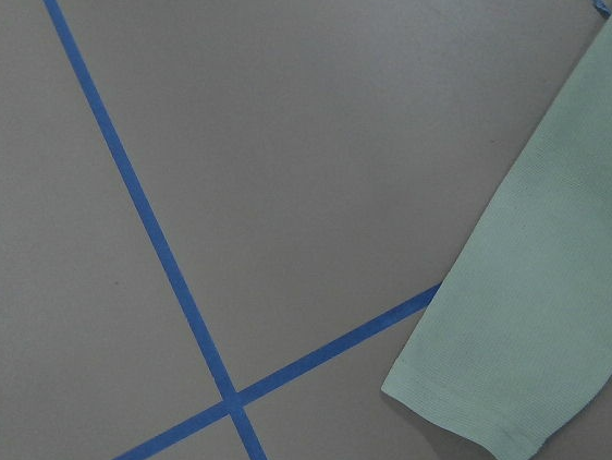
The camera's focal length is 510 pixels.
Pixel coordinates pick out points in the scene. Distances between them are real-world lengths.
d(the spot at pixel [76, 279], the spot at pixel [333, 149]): 210mm
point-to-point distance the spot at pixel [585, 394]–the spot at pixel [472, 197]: 154mm
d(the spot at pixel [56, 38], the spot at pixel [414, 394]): 393mm
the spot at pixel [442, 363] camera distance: 341mm
